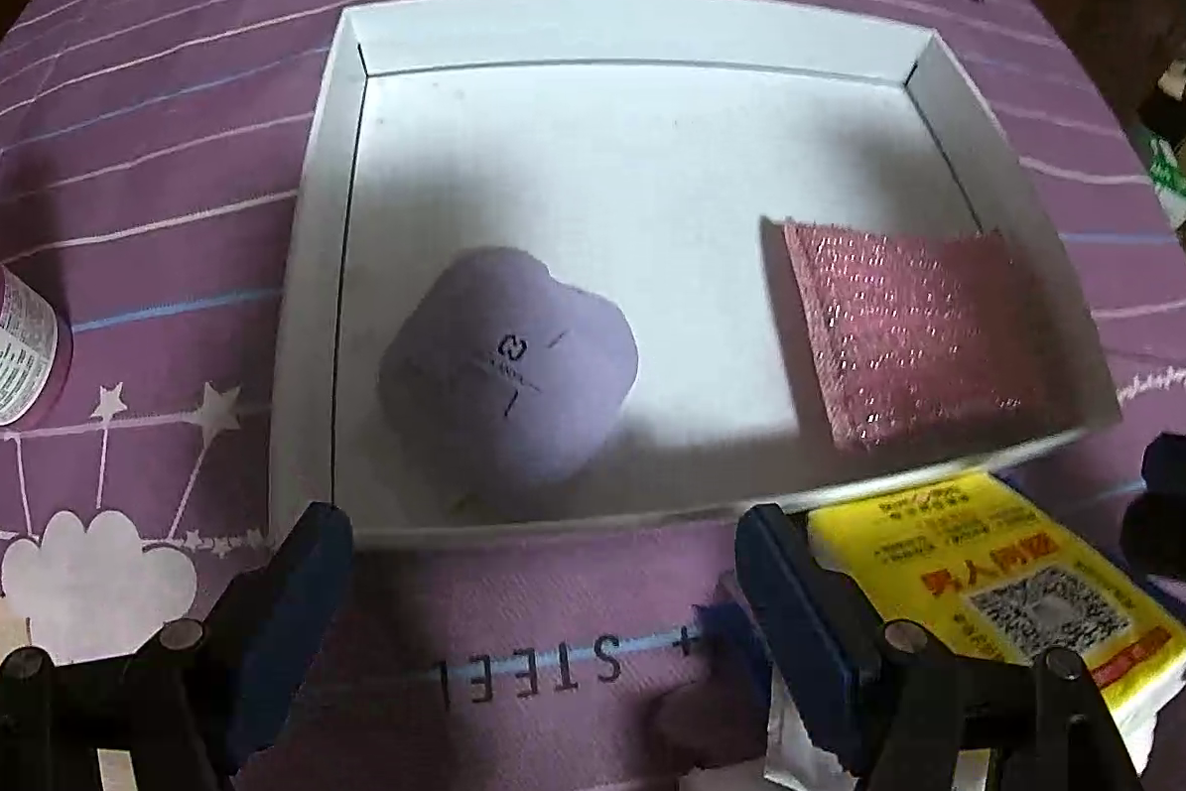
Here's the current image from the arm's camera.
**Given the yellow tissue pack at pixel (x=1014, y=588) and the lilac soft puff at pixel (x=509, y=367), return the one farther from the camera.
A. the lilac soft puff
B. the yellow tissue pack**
A. the lilac soft puff

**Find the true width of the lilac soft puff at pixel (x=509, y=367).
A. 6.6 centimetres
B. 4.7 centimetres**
A. 6.6 centimetres

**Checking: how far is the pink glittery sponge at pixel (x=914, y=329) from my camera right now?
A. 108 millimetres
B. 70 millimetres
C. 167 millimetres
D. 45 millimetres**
C. 167 millimetres

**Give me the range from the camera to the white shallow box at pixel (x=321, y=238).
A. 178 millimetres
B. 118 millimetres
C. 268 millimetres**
A. 178 millimetres

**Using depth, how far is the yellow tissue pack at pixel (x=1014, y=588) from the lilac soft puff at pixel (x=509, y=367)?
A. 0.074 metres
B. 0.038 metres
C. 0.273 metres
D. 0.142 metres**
D. 0.142 metres

